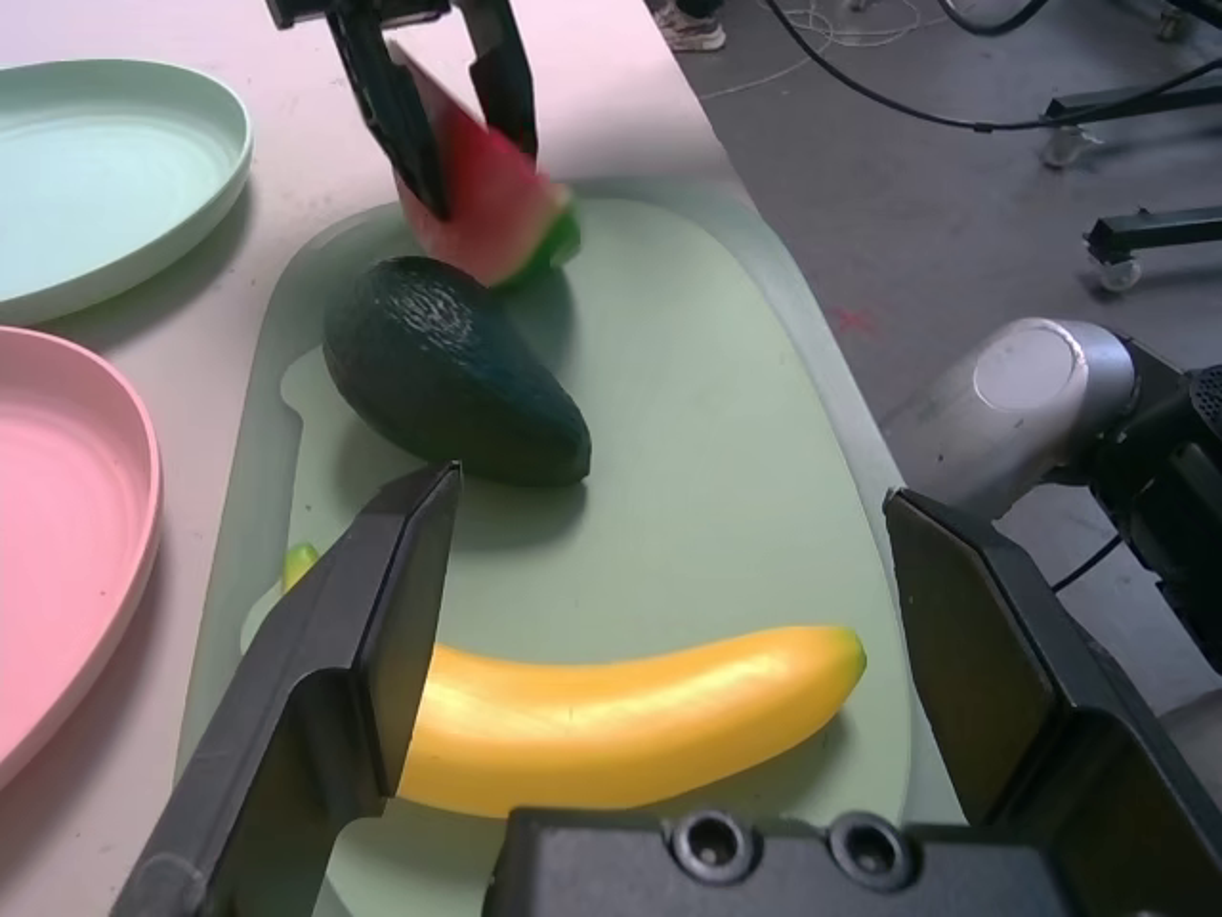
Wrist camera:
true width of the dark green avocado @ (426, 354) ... 2.0 in
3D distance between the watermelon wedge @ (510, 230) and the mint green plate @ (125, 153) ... 9.1 in
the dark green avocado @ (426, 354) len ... 3.2 in
